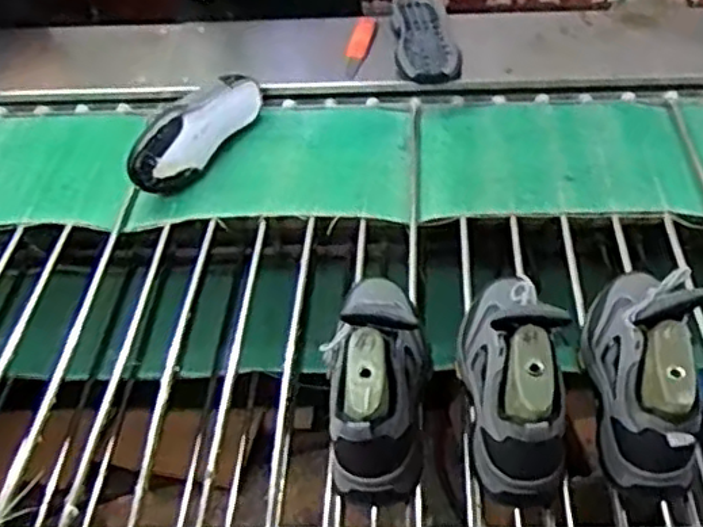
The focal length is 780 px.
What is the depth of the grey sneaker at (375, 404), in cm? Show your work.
Edges: (368, 277), (386, 502)
Physical size parallel to the image plane ≈ 24.0 cm
Size in the image = √((386 − 368)² + (502 − 277)²) = 226 px
Distance from the camera = focal length × physical size / size in the image = 780 × 24.0 / 226 = 82.8 cm
